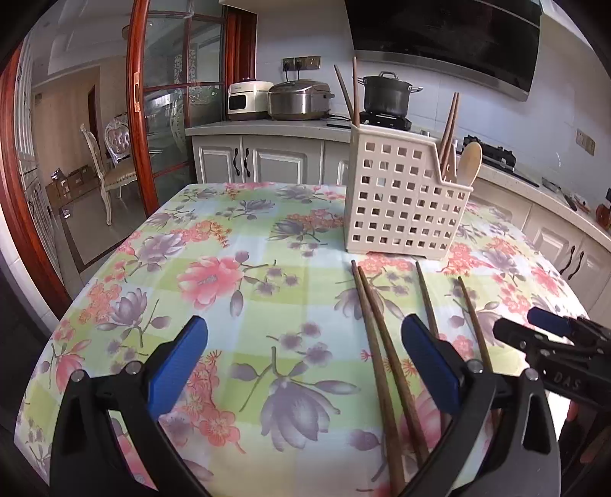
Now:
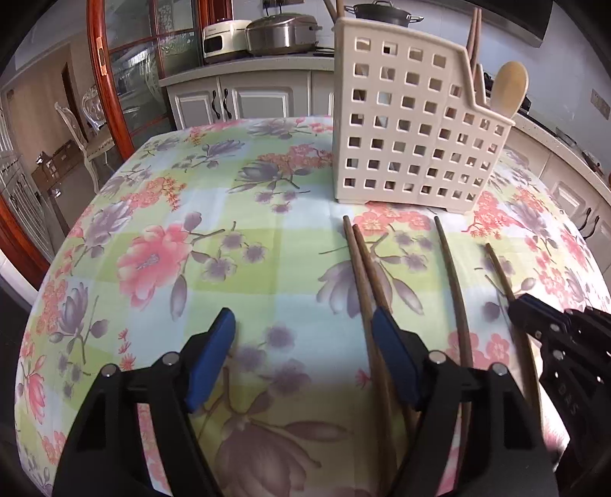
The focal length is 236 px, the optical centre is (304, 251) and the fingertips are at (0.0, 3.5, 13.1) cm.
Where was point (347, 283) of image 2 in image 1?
[354, 301]
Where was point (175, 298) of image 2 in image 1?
[234, 304]
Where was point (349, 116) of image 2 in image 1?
[358, 193]
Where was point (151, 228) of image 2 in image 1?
[206, 257]
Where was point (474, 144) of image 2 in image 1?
[442, 208]
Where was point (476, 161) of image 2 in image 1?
[445, 219]
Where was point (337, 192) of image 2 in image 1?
[347, 244]
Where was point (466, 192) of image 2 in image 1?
[439, 243]
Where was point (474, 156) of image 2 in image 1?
[443, 217]
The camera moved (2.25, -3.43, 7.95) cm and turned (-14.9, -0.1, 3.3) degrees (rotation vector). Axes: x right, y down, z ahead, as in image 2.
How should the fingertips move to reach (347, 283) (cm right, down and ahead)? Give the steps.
Match in image 1: (354, 301)
Lens distortion: small
Without the rotation = (354, 301) rotated by (14.9, 0.1, -3.3) degrees = (354, 236)
Shift in y = 236 - 283 = -47 px
Pixels from centre = 236 - 251 = -15 px
Depth = (focal length * move down - pixels from centre * move ahead) / shift = (236 * (-3.43) - (-15) * 7.95) / (-47) = (-809.48 - (-119.25)) / (-47) = -690.23 / (-47) = 14.7 cm
Right of the camera = (x - centre x) * depth / focal length = (347 - 304) * 14.7 / 236 = 2.7 cm
Down from the camera = (y - centre y) * depth / focal length = (283 - 251) * 14.7 / 236 = 2.0 cm
Offset = (right, down, depth) - fingertips = (2.7, 2.0, 14.7) - (0.0, 3.5, 13.1) = (2.7, -1.5, 1.6) cm
If I closed now, would that point be between the fingertips? no
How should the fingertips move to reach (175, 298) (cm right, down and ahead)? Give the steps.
Match in image 1: (234, 304)
Lens distortion: too large to triangulate
Depth by eye ≈ 14.2 cm
Right of the camera ≈ -8.8 cm
Down from the camera ≈ 3.2 cm
Offset = (right, down, depth) - fingertips = (-8.8, 3.2, 14.2) - (0.0, 3.5, 13.1) = (-8.8, -0.3, 1.1) cm
If I closed now, would that point be between the fingertips? no
